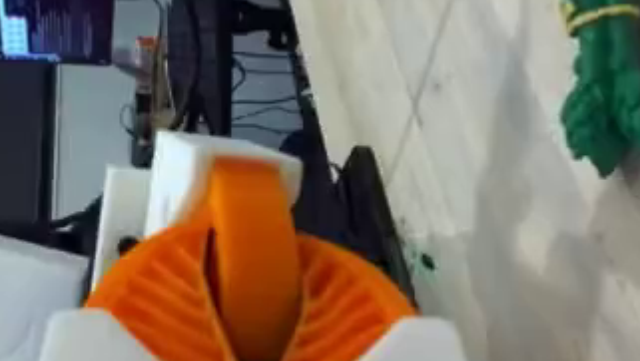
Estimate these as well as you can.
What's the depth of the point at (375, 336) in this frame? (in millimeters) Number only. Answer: 164
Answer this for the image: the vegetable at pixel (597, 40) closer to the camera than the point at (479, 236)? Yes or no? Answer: Yes.
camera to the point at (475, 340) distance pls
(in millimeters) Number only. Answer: 376
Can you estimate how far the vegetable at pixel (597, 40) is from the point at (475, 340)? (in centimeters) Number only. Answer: 16.5
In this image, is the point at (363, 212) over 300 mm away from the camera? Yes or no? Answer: Yes.
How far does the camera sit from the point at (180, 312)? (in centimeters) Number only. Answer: 16.2
